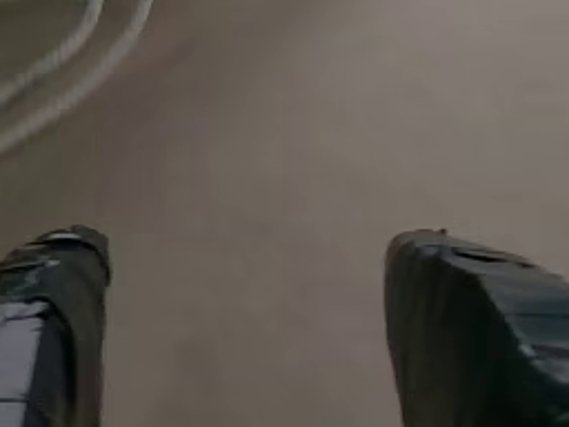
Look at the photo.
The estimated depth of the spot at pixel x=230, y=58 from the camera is 0.17 m.
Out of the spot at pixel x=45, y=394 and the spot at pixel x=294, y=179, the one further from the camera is the spot at pixel x=294, y=179.
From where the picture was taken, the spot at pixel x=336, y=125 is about 0.16 m away.
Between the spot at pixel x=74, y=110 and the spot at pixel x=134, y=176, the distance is 0.02 m.
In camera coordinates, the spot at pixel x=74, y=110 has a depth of 0.16 m.
